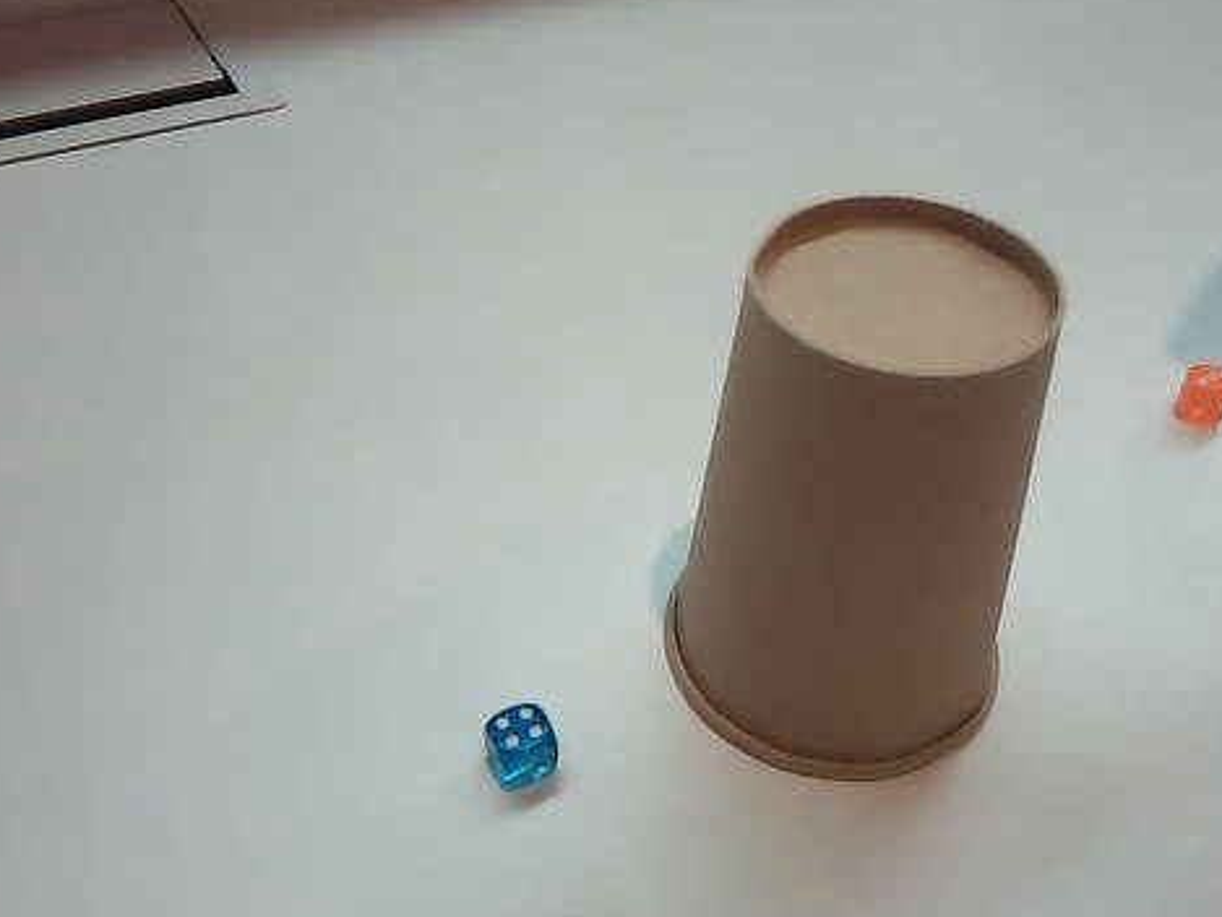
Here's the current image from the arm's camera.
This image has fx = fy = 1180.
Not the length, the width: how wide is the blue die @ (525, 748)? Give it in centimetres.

1.4 cm

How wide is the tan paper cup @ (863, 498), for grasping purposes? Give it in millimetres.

57 mm

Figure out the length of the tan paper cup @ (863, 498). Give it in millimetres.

112 mm

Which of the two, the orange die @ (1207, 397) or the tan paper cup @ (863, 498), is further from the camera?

the orange die

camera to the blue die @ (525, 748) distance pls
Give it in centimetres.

22.4 cm

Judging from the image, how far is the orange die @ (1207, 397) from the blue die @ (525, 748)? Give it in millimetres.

206 mm

